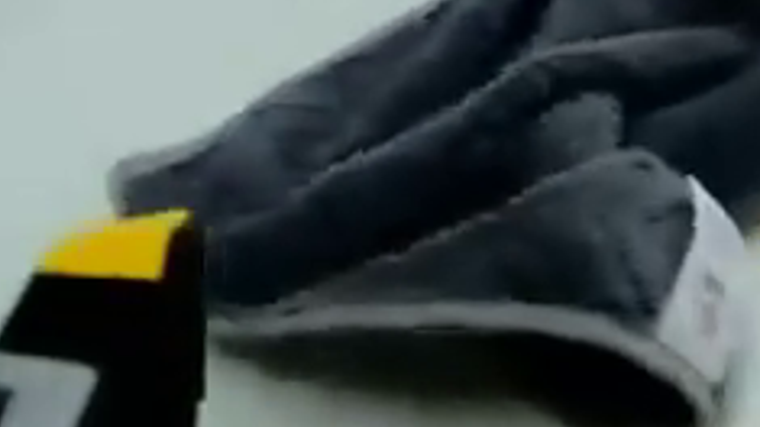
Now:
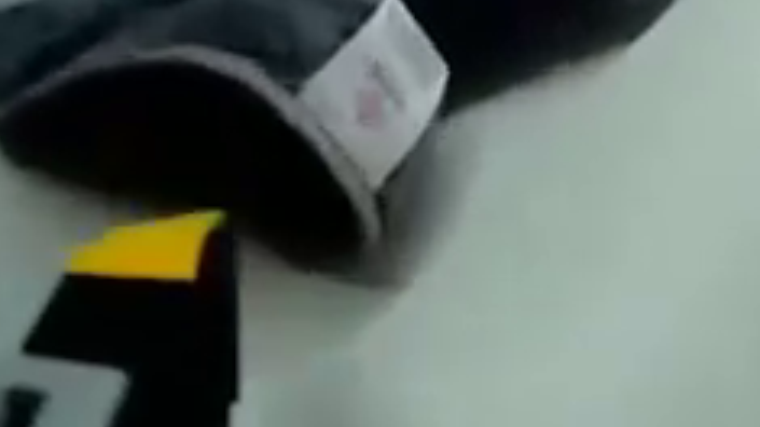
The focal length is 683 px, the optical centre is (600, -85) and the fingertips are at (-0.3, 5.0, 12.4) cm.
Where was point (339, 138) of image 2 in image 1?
[689, 358]
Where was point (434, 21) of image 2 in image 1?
[709, 175]
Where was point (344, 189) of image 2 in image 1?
[687, 396]
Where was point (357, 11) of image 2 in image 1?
[674, 219]
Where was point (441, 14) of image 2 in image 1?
[714, 168]
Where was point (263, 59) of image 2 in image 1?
[614, 311]
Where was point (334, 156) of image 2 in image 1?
[684, 375]
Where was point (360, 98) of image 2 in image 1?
[703, 313]
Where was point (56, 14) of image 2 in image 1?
[241, 183]
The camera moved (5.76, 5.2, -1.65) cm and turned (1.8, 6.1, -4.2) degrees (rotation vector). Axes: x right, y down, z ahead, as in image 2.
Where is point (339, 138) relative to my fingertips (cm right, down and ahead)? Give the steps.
Same point in image 1: (689, 358)
Lens distortion: too large to triangulate
Estimated depth ≈ 14.0 cm
Right of the camera ≈ -5.9 cm
Down from the camera ≈ 5.0 cm
Offset = (right, down, depth) − fingertips = (-5.9, 5.0, 14.0) − (-0.3, 5.0, 12.4) = (-5.6, 0.0, 1.6) cm
Would closing now pinch that exact spot? no
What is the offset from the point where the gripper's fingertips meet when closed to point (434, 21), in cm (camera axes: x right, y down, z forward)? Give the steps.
Same point in image 1: (709, 175)
Lens distortion: large, but it mostly cancels out here
With the camera's turn undone = (709, 175) rotated by (-1.8, -6.1, 4.2) degrees = (616, 202)
Shift in x = 616 − 434 = 182 px
Pixels from centre = 616 − 600 = 16 px
Depth = (focal length × move right − pixels from centre × move ahead) / shift = (683 × 5.76 − 16 × (-1.65)) / 182 = (3934.08 − (-26.4)) / 182 = 3960.48 / 182 = 21.8 cm
Right of the camera ≈ -5.4 cm
Down from the camera ≈ 3.5 cm
Offset = (right, down, depth) − fingertips = (-5.4, 3.5, 21.8) − (-0.3, 5.0, 12.4) = (-5.1, -1.5, 9.4) cm
Would closing now pinch that exact spot? no
